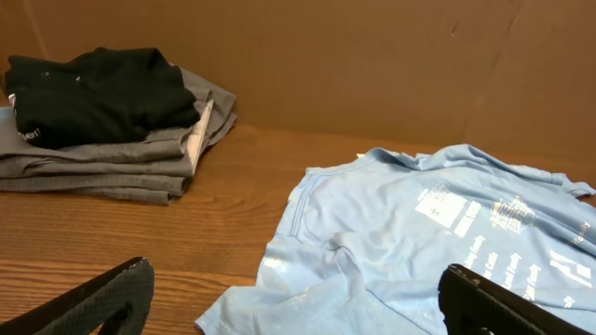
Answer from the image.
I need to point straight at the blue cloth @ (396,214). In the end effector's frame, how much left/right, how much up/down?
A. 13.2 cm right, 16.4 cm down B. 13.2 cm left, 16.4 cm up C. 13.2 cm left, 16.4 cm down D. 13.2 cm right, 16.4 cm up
A
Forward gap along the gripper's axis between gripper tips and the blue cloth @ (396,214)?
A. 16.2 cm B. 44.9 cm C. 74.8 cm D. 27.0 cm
D
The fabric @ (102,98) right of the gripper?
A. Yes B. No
B
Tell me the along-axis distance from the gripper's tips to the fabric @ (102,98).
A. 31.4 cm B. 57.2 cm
A
